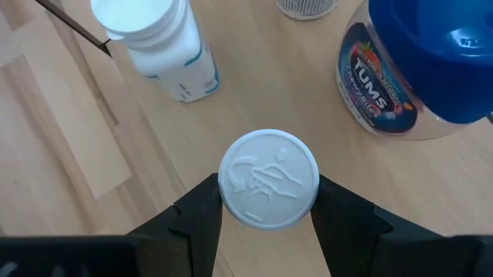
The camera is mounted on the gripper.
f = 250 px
If you nudge a selection box from the blue-capped bottle at [416, 69] to the small white-capped bottle at [267, 189] on this image using arrow keys, do you press right or left? -> left
When passing the blue-capped bottle at [416, 69] over to the small white-capped bottle at [267, 189], does the object travel leftward in the photo? -> yes
Does a band rising from the image's bottom edge touch the blue-capped bottle at [416, 69] before it touches the small white-capped bottle at [267, 189]? -> no
Hit the white bottle at [163, 47] from its left side, as seen in the image: would it move toward the picture's middle? -> yes
